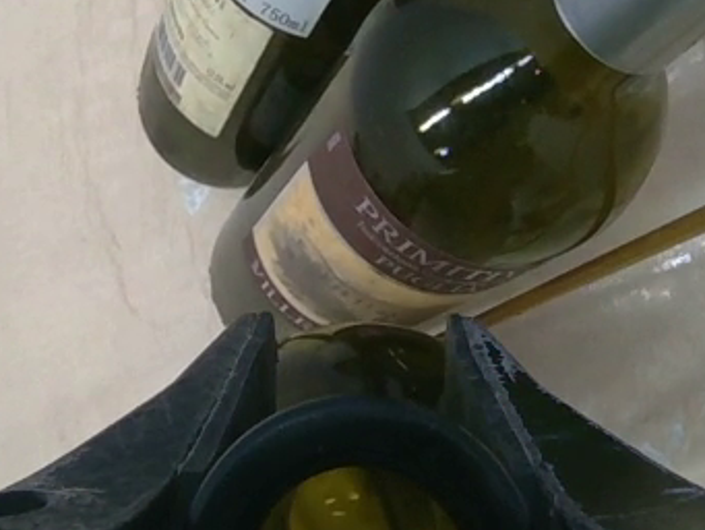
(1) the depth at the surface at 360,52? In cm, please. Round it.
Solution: 20 cm
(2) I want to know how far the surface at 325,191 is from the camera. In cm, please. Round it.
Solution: 22 cm
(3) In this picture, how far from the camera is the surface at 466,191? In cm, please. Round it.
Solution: 19 cm
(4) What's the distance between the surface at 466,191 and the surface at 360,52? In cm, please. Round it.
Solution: 4 cm
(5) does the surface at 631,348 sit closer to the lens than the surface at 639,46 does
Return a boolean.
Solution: false
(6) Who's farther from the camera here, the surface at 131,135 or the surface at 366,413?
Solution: the surface at 131,135
